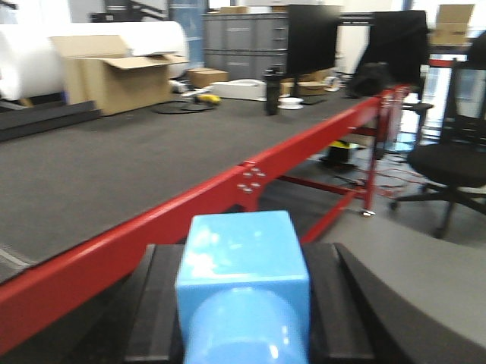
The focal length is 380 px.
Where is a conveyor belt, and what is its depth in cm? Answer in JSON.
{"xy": [74, 181], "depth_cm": 98.5}
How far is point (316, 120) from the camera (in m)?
1.54
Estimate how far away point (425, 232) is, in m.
2.05
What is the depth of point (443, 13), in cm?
268.8
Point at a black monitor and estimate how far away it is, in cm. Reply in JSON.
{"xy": [302, 56], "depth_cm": 176.1}
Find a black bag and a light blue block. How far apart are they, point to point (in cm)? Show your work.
Black bag: pixel (375, 72), depth ≈ 194.8 cm
Light blue block: pixel (241, 283), depth ≈ 8.8 cm
Gap in the image plane ≈ 86.3 cm
Depth gap = 194.8 - 8.8 = 186.0 cm
Straight-line distance = √(gap in the image plane² + depth gap²) = √(86.3² + 186.0²) = 205.0 cm
